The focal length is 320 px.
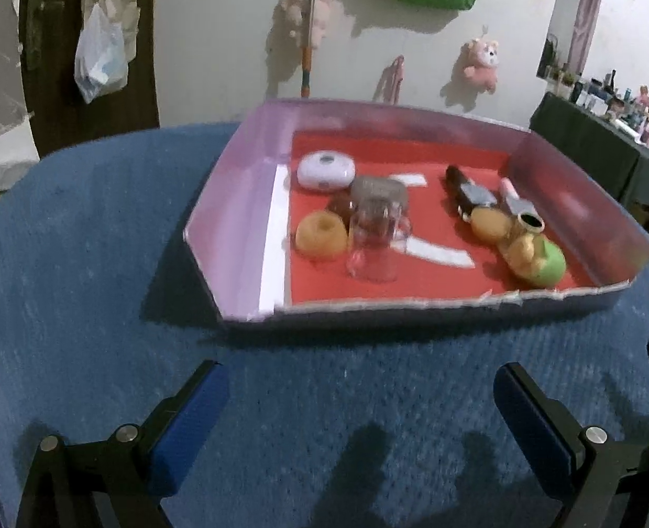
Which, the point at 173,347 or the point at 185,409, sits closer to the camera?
the point at 185,409

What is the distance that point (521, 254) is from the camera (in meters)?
0.202

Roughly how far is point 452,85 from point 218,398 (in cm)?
152.1

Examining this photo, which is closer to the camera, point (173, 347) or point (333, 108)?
point (173, 347)

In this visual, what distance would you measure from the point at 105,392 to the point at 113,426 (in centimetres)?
2.1

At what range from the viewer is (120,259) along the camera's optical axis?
21.2 cm

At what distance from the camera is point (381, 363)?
16.6cm

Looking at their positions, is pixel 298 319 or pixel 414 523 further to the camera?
pixel 298 319

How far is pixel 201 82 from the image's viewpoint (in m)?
1.191

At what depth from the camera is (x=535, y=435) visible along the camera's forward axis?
6.6 centimetres

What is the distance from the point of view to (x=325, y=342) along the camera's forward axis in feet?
0.574

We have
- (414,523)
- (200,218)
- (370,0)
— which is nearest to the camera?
(414,523)

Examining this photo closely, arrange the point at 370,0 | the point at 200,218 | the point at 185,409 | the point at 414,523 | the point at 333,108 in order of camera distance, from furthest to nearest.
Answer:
1. the point at 370,0
2. the point at 333,108
3. the point at 200,218
4. the point at 414,523
5. the point at 185,409

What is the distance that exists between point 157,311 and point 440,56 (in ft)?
4.731

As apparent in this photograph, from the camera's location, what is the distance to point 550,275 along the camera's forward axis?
0.620 feet

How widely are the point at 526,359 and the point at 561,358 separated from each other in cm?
3.2

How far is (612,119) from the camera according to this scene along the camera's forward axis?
3.197 ft

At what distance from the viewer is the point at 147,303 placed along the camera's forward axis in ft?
0.608

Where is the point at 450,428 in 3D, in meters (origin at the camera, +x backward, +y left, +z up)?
(-0.138, -0.062, -0.083)

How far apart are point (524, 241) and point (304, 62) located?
3.739 feet

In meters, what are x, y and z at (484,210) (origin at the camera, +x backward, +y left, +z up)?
(-0.251, -0.136, 0.047)

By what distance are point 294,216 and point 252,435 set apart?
171mm

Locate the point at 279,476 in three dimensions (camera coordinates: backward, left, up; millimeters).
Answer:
(-120, 22, -94)
